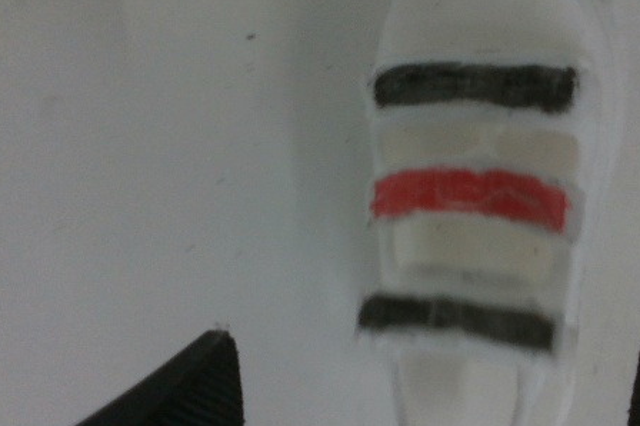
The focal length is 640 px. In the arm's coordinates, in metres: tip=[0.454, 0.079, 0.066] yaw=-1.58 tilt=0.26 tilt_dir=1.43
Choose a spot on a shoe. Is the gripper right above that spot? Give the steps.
Shoe: at (472, 233)
Where the gripper would land: (441, 361)
Gap right in the picture ≈ 0.005 m
Gap up in the picture ≈ 0.027 m
Picture right, in the arm's axes = (cos(yaw), sin(yaw)) = (cos(-1.58), sin(-1.58)) = (-0.009, -1.000)
Picture up, in the arm's axes = (-sin(yaw), cos(yaw)) = (1.000, -0.009)
Move = gap right × picture right + gap up × picture up = 0.005 × (-0.009, -1.000) + 0.027 × (1.000, -0.009) = (0.027, -0.005) m
New position = tip + move = (0.454, 0.079) + (0.027, -0.005) = (0.481, 0.074) m
Length of the move = √(0.027² + (-0.005)²) = 0.027 m
Lined up (within 0.02 m)? 0.027 ≥ 0.02, so no
